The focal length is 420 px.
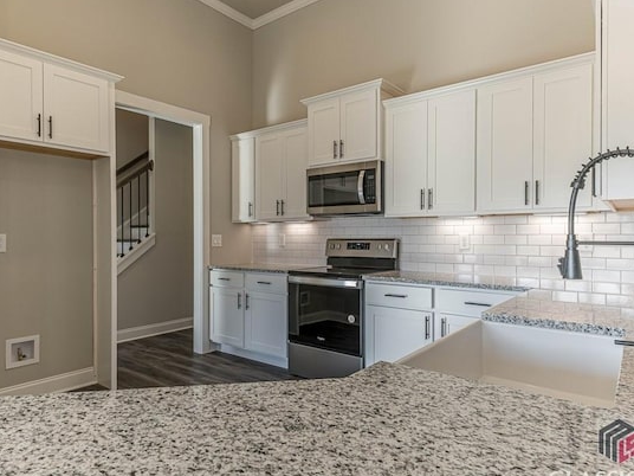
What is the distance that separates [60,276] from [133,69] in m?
1.93

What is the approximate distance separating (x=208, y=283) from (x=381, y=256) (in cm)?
186

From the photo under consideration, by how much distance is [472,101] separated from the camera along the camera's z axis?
310 centimetres

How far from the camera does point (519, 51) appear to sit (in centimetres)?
323

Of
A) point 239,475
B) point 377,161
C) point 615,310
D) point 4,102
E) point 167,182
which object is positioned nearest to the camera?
point 239,475

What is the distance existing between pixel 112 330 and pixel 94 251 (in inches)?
26.8

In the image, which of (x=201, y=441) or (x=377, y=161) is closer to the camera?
(x=201, y=441)

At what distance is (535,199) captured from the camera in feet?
9.33

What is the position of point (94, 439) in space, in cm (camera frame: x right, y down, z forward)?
(-32, 29, 60)

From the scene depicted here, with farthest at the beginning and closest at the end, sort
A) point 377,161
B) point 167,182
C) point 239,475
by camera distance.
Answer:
point 167,182 > point 377,161 > point 239,475

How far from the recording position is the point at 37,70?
2.83m

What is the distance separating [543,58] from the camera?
10.3ft

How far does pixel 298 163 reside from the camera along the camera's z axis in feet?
13.7

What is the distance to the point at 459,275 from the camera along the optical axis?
3284 mm

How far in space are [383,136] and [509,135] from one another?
991mm

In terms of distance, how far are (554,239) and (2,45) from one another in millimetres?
3900

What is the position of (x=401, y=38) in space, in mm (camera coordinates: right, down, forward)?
(770, -1816, 3844)

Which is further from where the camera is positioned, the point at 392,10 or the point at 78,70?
the point at 392,10

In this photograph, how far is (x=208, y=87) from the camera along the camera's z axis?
177 inches

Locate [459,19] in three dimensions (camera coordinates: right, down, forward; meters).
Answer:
(1.18, -1.81, 3.51)

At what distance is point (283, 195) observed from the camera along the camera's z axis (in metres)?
4.28

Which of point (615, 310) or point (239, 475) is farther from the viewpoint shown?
point (615, 310)

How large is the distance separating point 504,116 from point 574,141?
0.49 m
